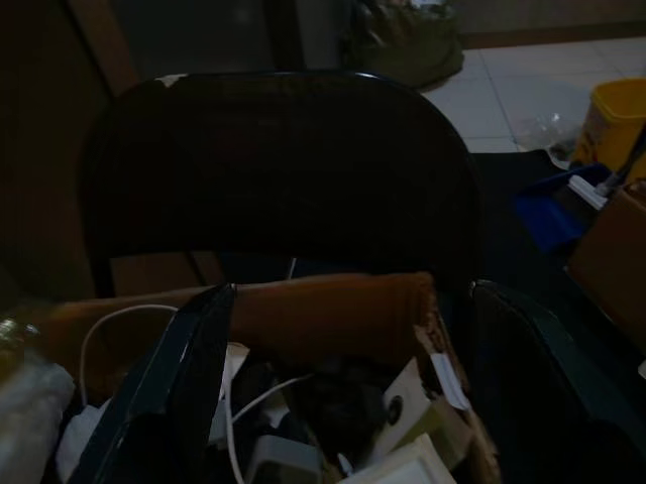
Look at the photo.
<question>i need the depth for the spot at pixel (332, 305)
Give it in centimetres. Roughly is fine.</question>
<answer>37 centimetres</answer>
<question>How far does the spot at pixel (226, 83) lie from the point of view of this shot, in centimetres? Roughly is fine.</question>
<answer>36 centimetres</answer>
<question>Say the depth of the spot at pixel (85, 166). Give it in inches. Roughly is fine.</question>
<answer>17 inches</answer>
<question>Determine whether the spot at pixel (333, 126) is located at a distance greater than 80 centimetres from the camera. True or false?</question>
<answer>false</answer>
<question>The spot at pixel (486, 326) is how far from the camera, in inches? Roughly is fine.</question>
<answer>4 inches</answer>
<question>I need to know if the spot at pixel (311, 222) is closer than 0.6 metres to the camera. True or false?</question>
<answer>true</answer>
